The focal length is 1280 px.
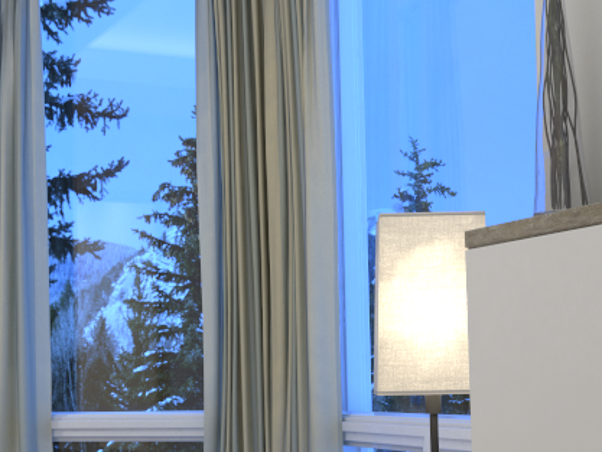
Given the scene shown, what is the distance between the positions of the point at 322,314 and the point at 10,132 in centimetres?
129

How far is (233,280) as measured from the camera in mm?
3800

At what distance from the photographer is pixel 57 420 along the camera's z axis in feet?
13.1

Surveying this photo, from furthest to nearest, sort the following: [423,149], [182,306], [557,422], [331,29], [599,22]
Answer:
1. [182,306]
2. [331,29]
3. [423,149]
4. [599,22]
5. [557,422]

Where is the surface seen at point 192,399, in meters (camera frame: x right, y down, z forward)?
(-0.33, 0.53, 3.93)

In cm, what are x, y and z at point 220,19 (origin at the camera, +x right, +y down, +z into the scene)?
(-25, -63, 390)

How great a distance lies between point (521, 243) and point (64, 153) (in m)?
2.64

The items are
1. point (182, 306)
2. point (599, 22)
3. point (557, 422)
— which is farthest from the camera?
point (182, 306)

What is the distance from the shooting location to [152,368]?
3991 millimetres

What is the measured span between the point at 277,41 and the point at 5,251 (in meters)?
1.10

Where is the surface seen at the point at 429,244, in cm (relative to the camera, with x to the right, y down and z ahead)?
(23, 3, 224)

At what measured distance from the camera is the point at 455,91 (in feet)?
10.1

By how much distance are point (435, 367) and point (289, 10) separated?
1736 millimetres

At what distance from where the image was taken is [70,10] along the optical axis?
4.23 meters

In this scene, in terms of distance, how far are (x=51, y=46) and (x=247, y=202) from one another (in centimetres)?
93

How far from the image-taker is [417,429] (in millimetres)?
3041

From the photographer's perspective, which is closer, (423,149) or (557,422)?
(557,422)

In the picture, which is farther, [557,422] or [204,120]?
[204,120]

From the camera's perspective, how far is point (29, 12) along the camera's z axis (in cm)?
413

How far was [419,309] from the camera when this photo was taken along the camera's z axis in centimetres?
223

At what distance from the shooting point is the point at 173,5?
4096mm

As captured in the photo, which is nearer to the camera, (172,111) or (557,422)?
(557,422)

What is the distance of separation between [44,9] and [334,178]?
136 centimetres
